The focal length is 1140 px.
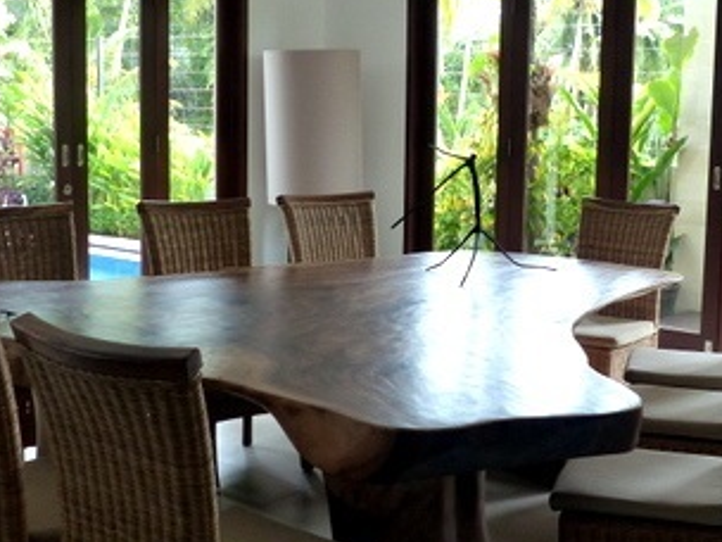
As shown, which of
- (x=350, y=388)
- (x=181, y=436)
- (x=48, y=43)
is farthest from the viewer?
(x=48, y=43)

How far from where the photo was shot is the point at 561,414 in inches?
79.7

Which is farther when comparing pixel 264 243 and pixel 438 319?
pixel 264 243

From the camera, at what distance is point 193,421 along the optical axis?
1.81 meters

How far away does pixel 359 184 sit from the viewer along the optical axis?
6932 mm

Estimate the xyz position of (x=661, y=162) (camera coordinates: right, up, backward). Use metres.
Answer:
(1.57, 0.57, -5.86)

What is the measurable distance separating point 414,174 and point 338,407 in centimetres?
485

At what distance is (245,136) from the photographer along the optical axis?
22.4ft

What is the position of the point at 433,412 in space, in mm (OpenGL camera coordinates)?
(131, -253, -2042)

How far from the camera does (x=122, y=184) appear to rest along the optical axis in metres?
6.28

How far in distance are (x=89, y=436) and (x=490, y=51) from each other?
16.3 ft

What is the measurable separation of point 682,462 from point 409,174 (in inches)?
169

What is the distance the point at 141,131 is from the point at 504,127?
2035 mm

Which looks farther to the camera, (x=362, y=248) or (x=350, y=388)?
(x=362, y=248)

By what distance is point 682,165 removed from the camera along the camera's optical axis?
5.82m

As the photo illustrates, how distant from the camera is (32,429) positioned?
3502 mm

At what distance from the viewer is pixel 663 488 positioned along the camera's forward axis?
2.52m

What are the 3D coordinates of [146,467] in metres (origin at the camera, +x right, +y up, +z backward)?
(-0.34, -0.32, -1.87)

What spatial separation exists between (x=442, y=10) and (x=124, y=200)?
2.15m

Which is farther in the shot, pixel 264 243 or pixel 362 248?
pixel 264 243

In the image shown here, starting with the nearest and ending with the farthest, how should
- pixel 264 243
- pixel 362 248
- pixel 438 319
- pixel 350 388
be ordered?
pixel 350 388, pixel 438 319, pixel 362 248, pixel 264 243

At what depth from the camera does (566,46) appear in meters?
6.20

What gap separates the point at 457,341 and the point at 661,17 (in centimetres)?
366
